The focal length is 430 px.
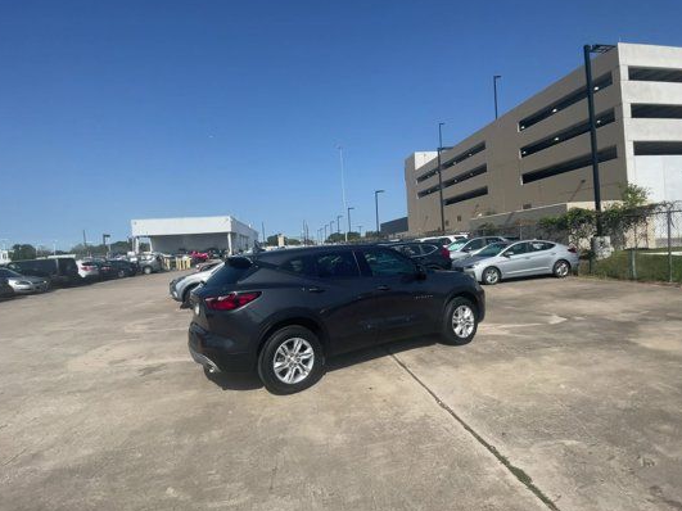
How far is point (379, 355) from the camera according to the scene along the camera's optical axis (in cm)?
610

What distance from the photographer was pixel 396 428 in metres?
3.89

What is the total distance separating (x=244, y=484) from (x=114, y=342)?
6.36 meters

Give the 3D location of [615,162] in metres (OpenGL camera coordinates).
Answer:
(22.37, 7.59, -35.32)

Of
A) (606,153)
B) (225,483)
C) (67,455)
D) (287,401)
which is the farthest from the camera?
(606,153)

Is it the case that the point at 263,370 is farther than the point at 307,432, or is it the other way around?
the point at 263,370

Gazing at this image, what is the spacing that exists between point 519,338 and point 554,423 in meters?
3.02

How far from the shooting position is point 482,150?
2398 inches

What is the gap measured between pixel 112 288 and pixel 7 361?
16431 mm

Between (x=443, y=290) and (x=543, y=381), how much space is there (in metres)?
1.77

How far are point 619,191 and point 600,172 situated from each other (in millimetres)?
3792

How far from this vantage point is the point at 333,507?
284cm

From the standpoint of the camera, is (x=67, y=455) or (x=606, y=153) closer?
(x=67, y=455)

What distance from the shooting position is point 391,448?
354 cm

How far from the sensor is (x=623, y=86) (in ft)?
112

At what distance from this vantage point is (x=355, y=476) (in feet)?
10.4

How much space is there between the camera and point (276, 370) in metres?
4.80

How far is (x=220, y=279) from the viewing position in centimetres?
519

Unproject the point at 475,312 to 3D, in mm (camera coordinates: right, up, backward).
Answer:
(2042, -867, -6551)

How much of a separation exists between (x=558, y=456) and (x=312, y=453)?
189cm

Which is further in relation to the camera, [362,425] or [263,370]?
[263,370]

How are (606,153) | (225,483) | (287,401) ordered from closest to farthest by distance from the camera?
1. (225,483)
2. (287,401)
3. (606,153)

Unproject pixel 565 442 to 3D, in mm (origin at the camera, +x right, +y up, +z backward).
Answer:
(1788, -1488, -3470)
